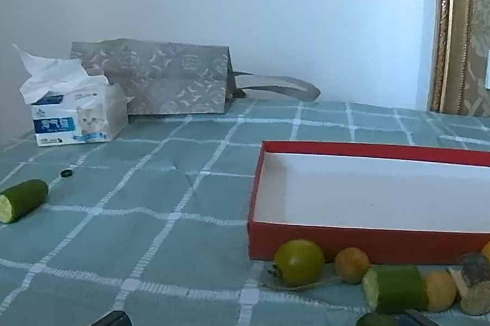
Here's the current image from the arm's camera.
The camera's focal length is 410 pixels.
please estimate depth for the green round fruit seen at (x=298, y=261)
In centimeters, please. Round it.
Answer: 28 cm
For my lab report, what is the width of the green round fruit seen at (x=298, y=261) in centimeters? Round it.
Answer: 4 cm
Which is farther out, the grey bag seen at (x=167, y=78) or the tissue pack seen at (x=94, y=115)?
Answer: the grey bag
